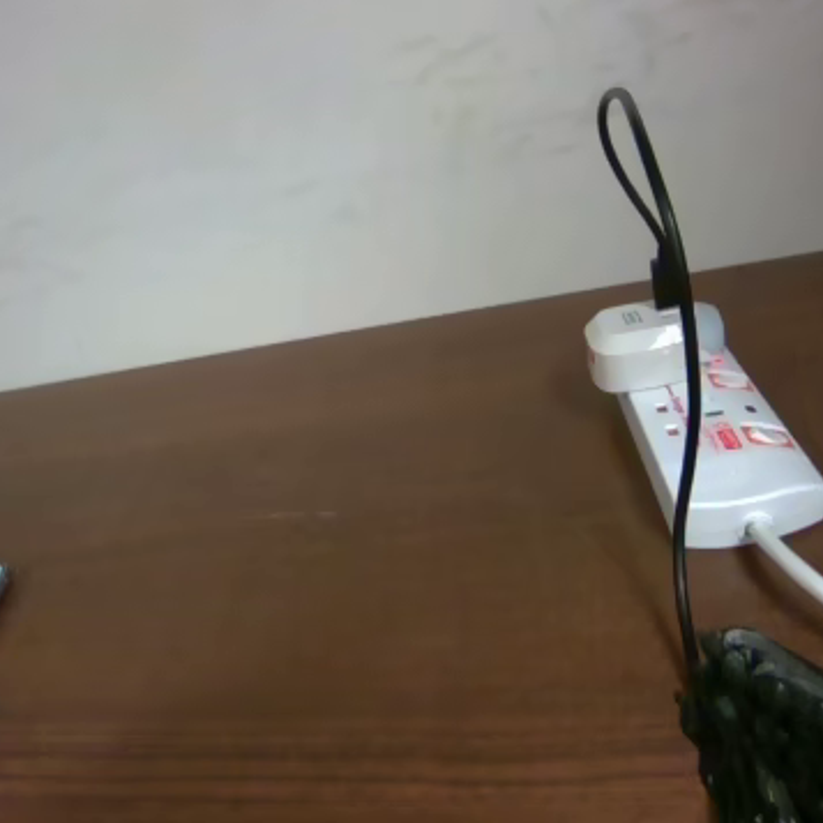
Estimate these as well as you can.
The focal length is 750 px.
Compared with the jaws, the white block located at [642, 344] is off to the right.
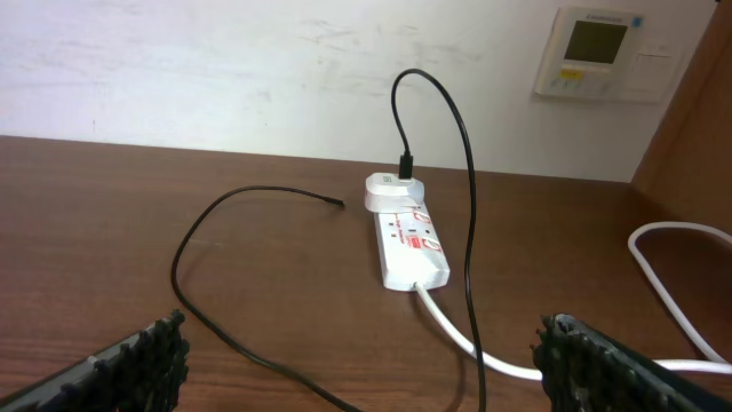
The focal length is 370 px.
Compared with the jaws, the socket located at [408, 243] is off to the right.
